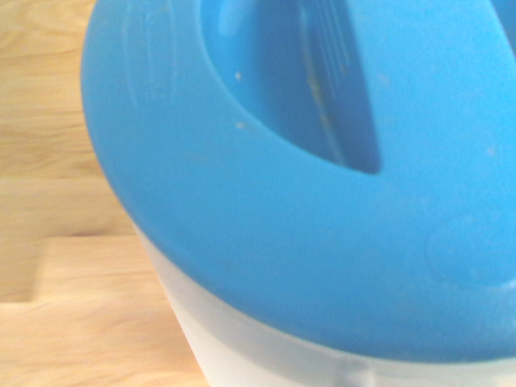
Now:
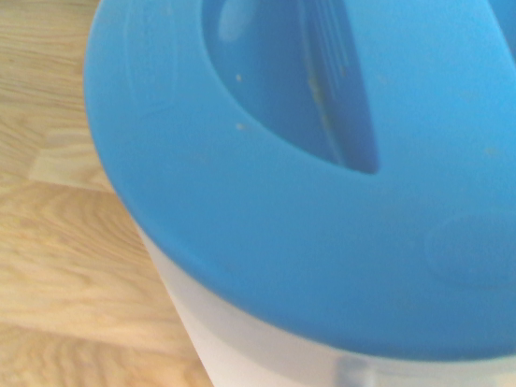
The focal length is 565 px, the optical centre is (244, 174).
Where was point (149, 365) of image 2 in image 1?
out of view
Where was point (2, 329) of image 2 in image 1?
out of view
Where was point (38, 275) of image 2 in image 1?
out of view
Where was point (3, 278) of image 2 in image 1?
out of view
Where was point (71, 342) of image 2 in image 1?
out of view
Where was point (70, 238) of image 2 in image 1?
out of view
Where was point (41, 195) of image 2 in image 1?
out of view
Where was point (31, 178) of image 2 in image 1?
out of view
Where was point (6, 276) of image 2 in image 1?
out of view
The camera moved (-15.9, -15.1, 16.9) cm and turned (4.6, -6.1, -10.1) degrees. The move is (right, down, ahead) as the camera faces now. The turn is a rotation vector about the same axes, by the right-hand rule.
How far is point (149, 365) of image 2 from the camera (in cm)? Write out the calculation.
Same point in image 1: out of view, so can't triangulate
Estimated depth ~ 33.8 cm
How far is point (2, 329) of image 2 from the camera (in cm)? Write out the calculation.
Same point in image 1: out of view, so can't triangulate
Estimated depth ~ 35.0 cm
